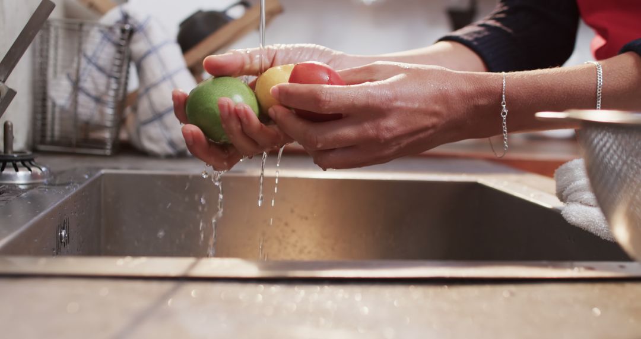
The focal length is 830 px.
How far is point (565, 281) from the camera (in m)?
0.519
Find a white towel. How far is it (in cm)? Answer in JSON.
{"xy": [149, 75], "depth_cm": 105.4}
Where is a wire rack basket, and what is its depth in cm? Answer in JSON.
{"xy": [79, 86], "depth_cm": 102.8}
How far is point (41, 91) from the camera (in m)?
0.994
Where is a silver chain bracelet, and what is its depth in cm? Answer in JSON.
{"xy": [504, 123], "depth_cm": 68.2}
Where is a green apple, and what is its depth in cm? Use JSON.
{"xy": [209, 104], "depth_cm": 66.6}
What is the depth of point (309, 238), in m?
0.856
